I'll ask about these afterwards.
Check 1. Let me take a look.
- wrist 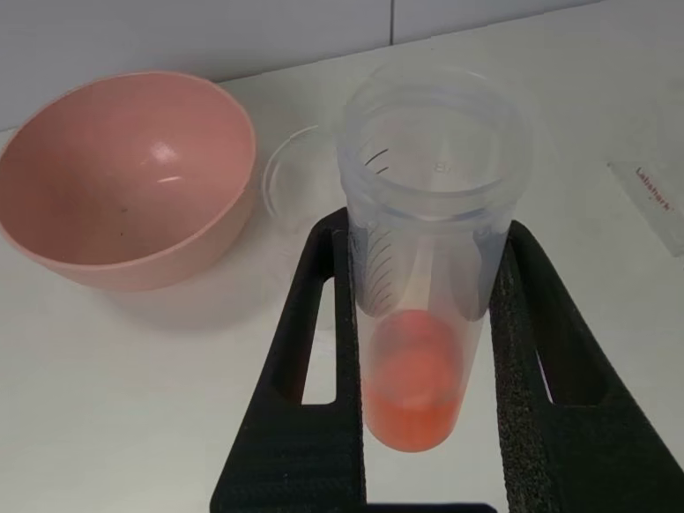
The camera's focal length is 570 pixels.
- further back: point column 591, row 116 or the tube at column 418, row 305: point column 591, row 116
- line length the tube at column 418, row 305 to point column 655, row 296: 297 mm
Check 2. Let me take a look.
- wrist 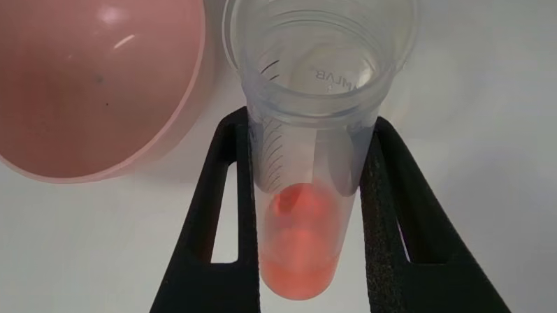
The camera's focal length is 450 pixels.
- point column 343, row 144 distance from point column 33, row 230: 297 mm
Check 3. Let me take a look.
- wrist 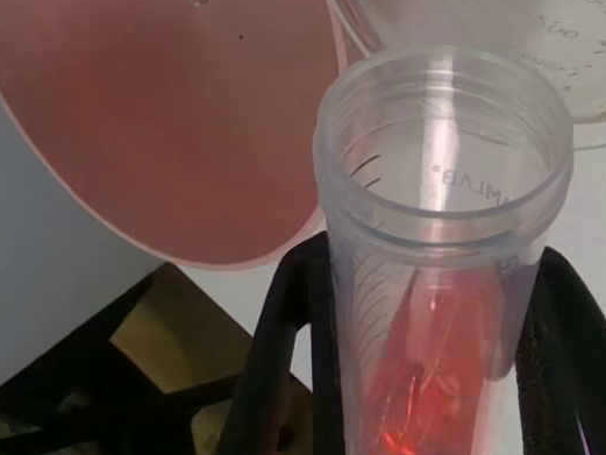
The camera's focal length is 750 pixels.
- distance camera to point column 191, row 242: 258 mm
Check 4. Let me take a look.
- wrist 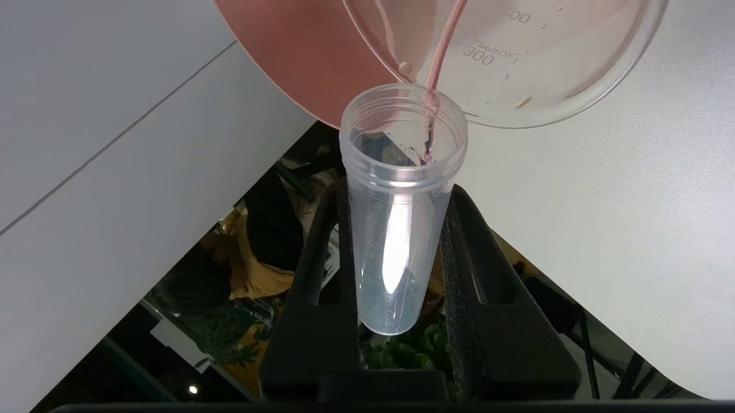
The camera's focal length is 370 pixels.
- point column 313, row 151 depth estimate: 1114 mm
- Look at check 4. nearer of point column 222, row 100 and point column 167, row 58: point column 167, row 58
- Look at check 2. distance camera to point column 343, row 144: 106 mm
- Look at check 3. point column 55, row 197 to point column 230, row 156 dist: 322 mm
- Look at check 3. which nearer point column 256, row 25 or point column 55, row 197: point column 256, row 25
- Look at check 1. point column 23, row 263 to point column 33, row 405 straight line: 104 mm
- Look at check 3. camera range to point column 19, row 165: 498 mm
